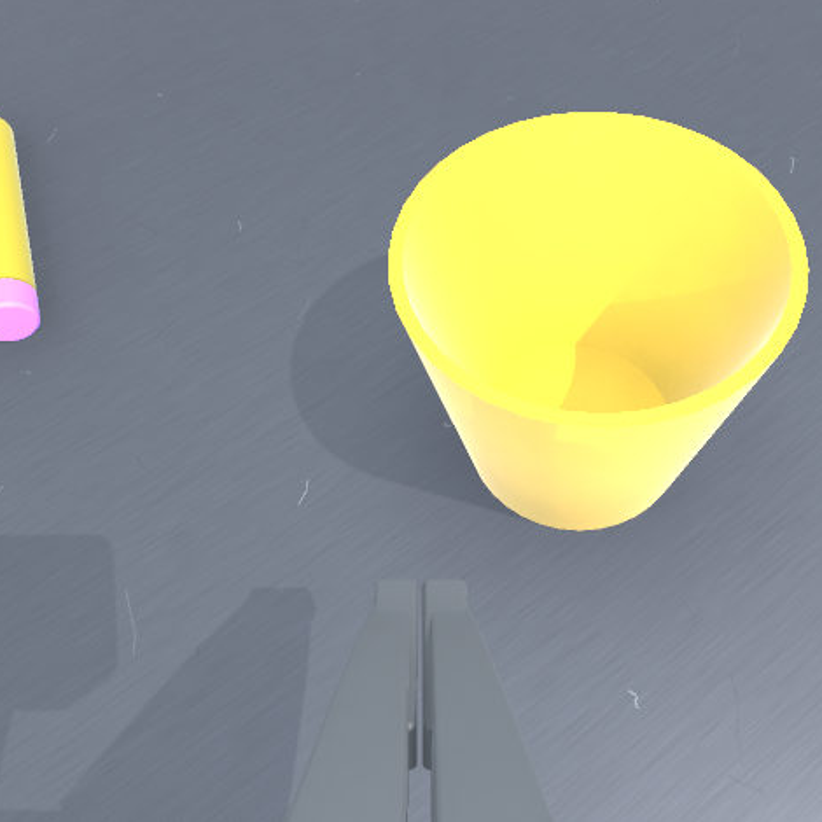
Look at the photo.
### Does the cup at (x=593, y=305) lie on the left-hand or right-hand side of the gripper?
Right.

### How far does the arm still need to advance before the fingertips are even with the cup at (x=593, y=305)?
Approximately 11.5 centimeters.

### Please tell me the depth of the surface at (x=819, y=791) as seen from the camera.
Approximately 18.1 centimeters.

### Check: the surface at (x=278, y=749) lies to the left of the end effector?
Yes.

### How far up or down in the gripper frame must the TCP shift to be aligned with the cup at (x=593, y=305)?
1.1 centimeters up.

### In the wrist view, how should the gripper be shifted to sit in line with the surface at (x=819, y=791)?
8.5 centimeters to the right; 7.0 centimeters down.

